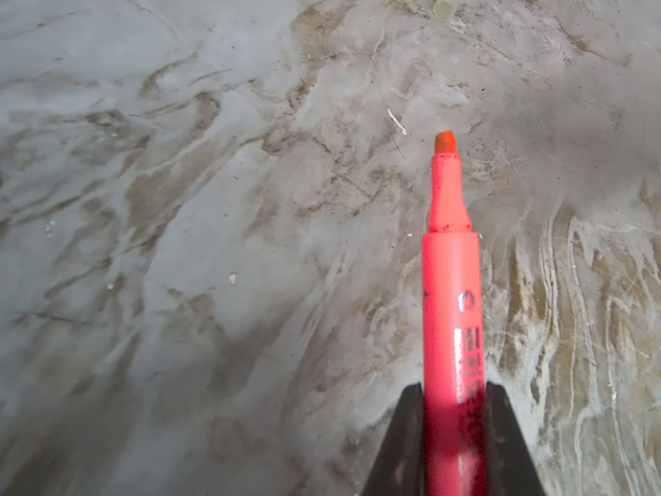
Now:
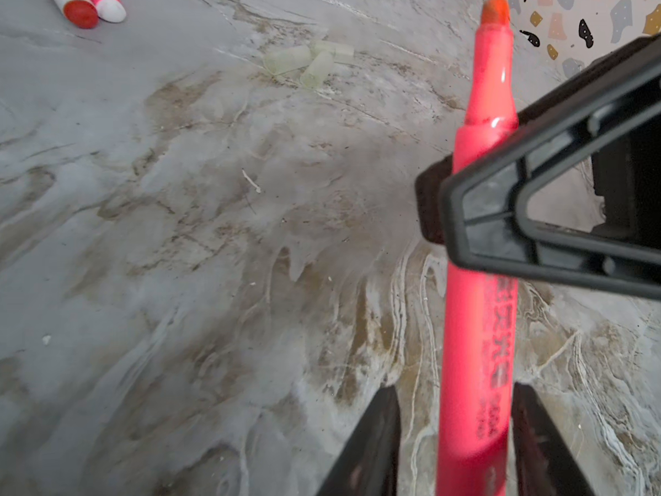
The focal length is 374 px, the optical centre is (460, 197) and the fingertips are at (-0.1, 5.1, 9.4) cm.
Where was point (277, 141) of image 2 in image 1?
[416, 78]
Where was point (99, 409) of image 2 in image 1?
[286, 356]
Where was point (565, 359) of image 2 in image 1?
out of view
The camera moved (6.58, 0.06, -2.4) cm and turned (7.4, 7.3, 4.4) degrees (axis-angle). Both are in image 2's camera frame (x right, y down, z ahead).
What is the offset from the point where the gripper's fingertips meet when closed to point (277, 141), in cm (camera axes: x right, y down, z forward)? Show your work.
Same point in image 1: (416, 78)
Lens distortion: small
Corrected for the turn = (416, 78) rotated by (-7.4, -7.3, -4.4) degrees = (362, 133)
Shift in x = 362 - 277 = 85 px
Pixels from centre = 362 - 460 = -98 px
Depth = (focal length * move right - pixels from centre * move ahead) / shift = (374 * 6.58 - (-98) * (-2.4)) / 85 = (2460.92 - 235.2) / 85 = 2225.72 / 85 = 26.2 cm
Right of the camera ≈ -12.8 cm
Down from the camera ≈ -3.7 cm
Offset = (right, down, depth) - fingertips = (-12.8, -3.7, 26.2) - (-0.1, 5.1, 9.4) = (-12.7, -8.8, 16.8) cm
Between the fingers? no
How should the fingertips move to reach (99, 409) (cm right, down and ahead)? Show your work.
Same point in image 1: (286, 356)
Lens distortion: small
Corrected for the turn = (286, 356) rotated by (-7.4, -7.3, -4.4) degrees = (225, 449)
Shift in x = 225 - 99 = 126 px
Pixels from centre = 225 - 460 = -235 px
Depth = (focal length * move right - pixels from centre * move ahead) / shift = (374 * 6.58 - (-235) * (-2.4)) / 126 = (2460.92 - 564) / 126 = 1896.92 / 126 = 15.1 cm
Right of the camera ≈ -14.7 cm
Down from the camera ≈ 8.0 cm
Offset = (right, down, depth) - fingertips = (-14.7, 8.0, 15.1) - (-0.1, 5.1, 9.4) = (-14.6, 2.9, 5.7) cm
Between the fingers? no
